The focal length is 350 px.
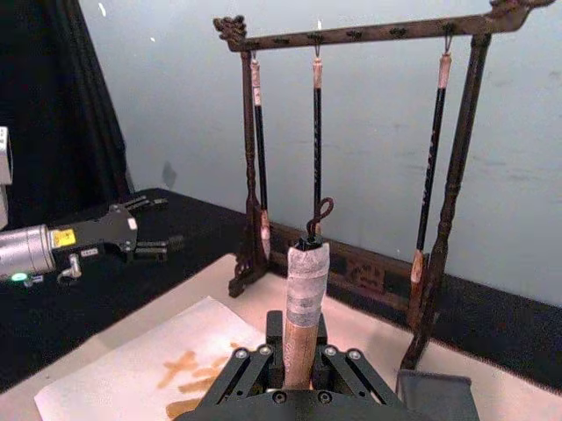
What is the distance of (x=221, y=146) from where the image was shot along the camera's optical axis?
2.488 ft

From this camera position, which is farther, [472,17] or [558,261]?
[558,261]

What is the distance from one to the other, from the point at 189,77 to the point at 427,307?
2.106ft

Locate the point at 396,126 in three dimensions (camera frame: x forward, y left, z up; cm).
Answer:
(50.6, -17.2, 12.4)

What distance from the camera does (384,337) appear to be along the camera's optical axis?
424 mm

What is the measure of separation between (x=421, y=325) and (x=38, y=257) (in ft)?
1.390

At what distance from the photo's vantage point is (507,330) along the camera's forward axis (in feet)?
1.386

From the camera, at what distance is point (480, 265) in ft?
1.660

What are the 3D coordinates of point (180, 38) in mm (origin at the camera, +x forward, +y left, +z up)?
(708, 204, 356)

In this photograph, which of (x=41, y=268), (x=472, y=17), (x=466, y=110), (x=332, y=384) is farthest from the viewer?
(x=41, y=268)

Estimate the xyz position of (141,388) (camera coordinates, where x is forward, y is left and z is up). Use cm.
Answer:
(37.6, 15.1, -19.5)

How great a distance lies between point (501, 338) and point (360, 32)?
0.383 metres

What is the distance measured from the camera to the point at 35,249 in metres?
0.380

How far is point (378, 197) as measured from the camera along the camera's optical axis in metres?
0.570

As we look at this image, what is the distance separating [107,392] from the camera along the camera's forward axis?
0.374 meters

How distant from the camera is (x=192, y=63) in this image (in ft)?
2.346

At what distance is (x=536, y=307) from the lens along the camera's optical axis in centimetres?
45.5

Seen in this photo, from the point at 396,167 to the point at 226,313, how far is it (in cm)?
33.2

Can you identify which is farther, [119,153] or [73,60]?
[119,153]

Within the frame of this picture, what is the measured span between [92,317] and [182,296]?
12.6 centimetres

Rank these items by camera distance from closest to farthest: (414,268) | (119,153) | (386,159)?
(414,268)
(386,159)
(119,153)

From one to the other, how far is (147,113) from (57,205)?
37.4 cm

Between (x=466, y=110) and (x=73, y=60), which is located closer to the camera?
(x=466, y=110)
